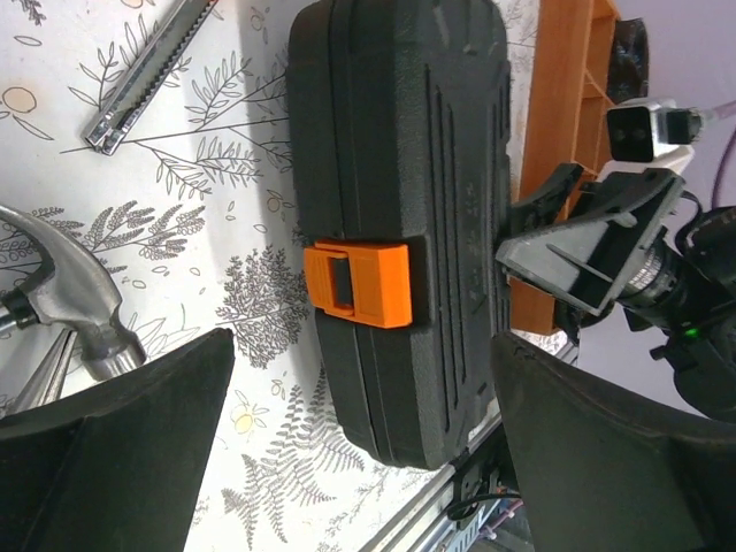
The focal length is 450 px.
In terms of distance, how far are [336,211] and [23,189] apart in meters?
0.11

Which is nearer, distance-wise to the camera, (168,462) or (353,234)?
(168,462)

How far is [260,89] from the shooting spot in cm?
21.0

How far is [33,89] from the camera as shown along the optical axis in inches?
5.69

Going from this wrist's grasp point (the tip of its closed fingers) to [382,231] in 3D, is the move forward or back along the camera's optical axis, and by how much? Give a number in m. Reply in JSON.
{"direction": "forward", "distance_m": 0.039}

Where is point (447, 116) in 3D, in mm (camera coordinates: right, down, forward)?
(34, -74, 200)

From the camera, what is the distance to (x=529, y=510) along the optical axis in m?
0.11

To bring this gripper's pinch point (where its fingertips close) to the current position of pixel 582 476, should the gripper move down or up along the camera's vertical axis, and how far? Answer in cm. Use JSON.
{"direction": "down", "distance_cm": 1.9}

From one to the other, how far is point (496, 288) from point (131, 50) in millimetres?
224

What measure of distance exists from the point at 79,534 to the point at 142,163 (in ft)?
0.46

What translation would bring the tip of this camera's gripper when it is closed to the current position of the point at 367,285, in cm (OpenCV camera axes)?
(0.2, -1.7, 4.4)

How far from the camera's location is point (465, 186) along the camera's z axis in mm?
225

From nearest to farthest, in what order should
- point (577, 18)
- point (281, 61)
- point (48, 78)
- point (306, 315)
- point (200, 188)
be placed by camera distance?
point (48, 78) < point (200, 188) < point (281, 61) < point (306, 315) < point (577, 18)

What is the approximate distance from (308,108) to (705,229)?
0.981 ft

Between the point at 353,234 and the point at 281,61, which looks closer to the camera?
the point at 353,234

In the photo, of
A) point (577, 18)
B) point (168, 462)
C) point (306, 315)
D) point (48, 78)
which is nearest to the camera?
point (168, 462)

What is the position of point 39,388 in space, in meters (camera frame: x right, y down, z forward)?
(-0.112, 0.036, 0.149)

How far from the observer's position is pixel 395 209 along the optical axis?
7.21 inches

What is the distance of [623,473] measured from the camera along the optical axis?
7.2 centimetres

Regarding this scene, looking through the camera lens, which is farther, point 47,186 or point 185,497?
point 47,186

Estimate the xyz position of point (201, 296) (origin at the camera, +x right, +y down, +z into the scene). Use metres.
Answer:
(-0.077, 0.006, 0.202)

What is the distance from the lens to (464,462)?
45.0 cm

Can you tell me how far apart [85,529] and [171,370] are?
0.04 metres

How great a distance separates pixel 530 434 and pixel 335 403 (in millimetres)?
150

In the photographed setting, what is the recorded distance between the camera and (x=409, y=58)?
16.9 centimetres

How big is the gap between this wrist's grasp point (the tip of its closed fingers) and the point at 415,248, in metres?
0.06

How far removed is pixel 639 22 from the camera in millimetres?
482
